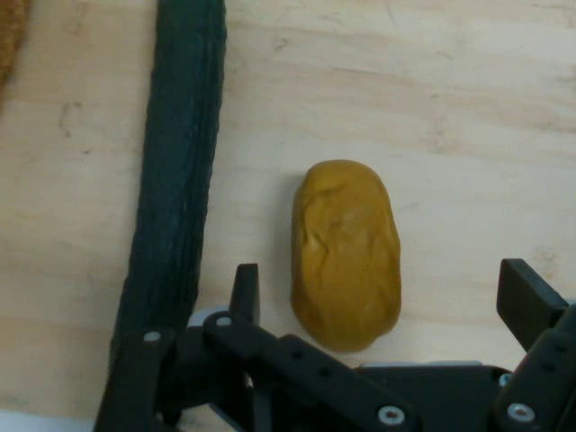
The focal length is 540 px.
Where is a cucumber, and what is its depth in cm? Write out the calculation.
Position in the image: (160, 283)
Opposite edges: (142, 176), (208, 185)
Size in the image = √((208 - 142)² + (185 - 176)²) = 67 px
Actual size ≈ 3.3 cm
Distance from the camera = focal length · actual size / size in the image = 540 · 3.3 / 67 = 26.6 cm
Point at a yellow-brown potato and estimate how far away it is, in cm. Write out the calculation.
Position in the image: (346, 299)
Opposite edges: (346, 160), (346, 351)
Size in the image = 351 - 160 = 191 px
Actual size ≈ 9.2 cm
Distance from the camera = focal length · actual size / size in the image = 540 · 9.2 / 191 = 26.0 cm
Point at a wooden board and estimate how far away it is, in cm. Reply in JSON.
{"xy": [448, 94], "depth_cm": 33.0}
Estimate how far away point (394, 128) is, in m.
0.32
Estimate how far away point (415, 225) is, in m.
0.31
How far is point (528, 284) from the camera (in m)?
0.17
